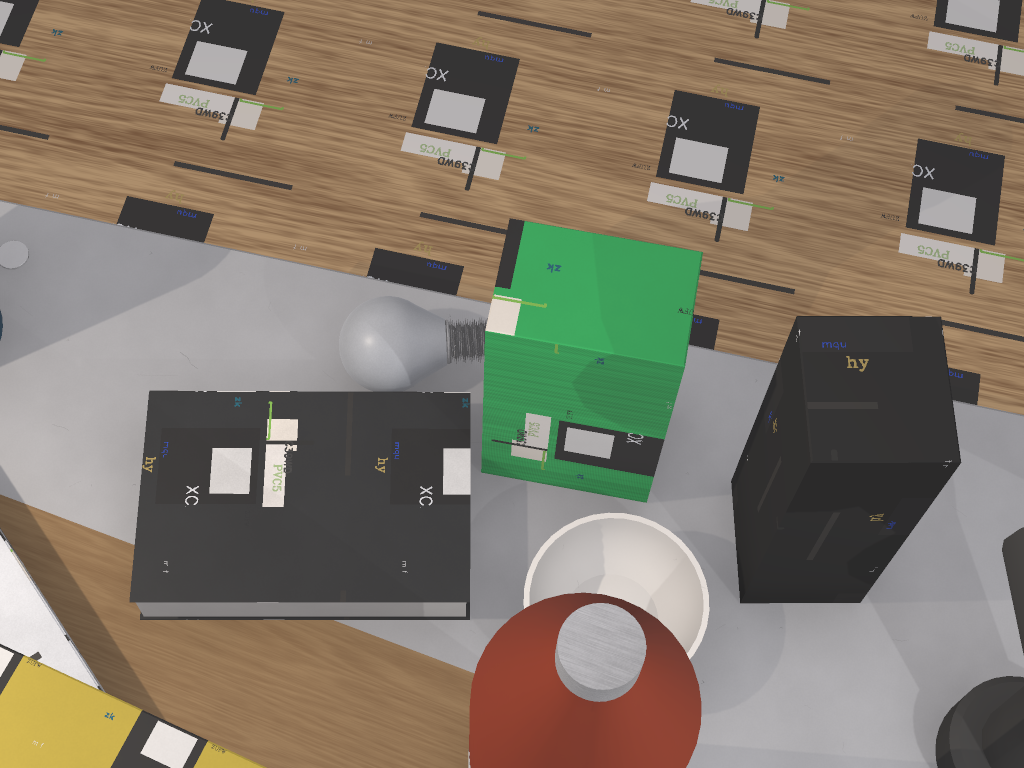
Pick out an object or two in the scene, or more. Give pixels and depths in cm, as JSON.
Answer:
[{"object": "book", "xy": [304, 506], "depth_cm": 87.0}, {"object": "bulb", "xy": [403, 343], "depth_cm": 89.1}]

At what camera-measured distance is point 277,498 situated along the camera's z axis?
0.871m

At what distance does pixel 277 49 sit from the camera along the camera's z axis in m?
1.835

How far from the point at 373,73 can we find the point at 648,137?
0.312m

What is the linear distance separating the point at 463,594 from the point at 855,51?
1188 millimetres

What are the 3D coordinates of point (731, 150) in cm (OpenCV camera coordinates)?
(23.9, -25.4, 179.5)

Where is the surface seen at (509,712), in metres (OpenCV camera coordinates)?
(-0.001, 0.119, 0.599)

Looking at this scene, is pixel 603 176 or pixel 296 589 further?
pixel 603 176

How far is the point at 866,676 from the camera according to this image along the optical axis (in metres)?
0.872

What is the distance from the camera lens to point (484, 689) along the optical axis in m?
0.617

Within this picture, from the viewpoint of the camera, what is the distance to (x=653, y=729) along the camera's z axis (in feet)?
1.938

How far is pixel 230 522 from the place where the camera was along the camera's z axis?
86.5cm

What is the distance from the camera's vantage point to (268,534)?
0.863m

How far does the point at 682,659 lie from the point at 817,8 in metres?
1.393

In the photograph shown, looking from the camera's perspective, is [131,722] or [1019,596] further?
[131,722]

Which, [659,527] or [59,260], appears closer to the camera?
[659,527]

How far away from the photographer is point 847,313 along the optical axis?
171.4cm

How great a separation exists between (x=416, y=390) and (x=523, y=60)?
976mm
